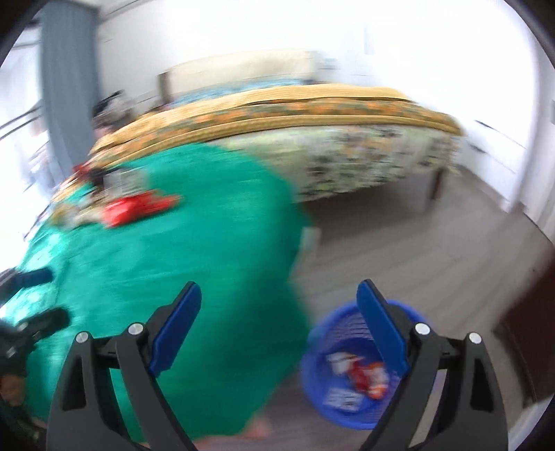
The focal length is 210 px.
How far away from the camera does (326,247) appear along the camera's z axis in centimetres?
83.7

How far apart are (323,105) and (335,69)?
229.2 centimetres

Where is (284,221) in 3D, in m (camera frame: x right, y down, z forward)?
(0.011, -0.012, 0.297)

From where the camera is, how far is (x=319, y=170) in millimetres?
686

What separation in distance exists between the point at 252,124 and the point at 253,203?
0.428 metres

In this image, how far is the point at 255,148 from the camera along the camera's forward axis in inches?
23.89

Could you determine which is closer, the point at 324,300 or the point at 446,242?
the point at 324,300

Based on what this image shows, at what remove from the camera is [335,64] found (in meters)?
2.038

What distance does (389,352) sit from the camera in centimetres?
6.8

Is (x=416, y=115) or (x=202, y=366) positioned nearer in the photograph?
(x=202, y=366)

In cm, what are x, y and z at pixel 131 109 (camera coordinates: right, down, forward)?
(-171.1, -141.5, 177.6)

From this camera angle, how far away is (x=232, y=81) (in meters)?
1.837

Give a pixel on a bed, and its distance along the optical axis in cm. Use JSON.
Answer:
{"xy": [312, 115], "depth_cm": 60.7}

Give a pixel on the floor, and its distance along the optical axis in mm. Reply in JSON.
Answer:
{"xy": [416, 250], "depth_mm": 767}

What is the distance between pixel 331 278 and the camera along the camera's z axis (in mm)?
728

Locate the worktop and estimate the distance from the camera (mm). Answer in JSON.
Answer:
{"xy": [208, 243], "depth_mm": 222}

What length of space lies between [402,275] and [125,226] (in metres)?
0.841

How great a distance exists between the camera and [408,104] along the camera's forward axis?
846 millimetres

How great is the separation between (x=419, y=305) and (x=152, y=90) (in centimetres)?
297.6

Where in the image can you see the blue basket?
(350, 368)

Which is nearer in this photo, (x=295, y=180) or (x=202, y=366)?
(x=202, y=366)
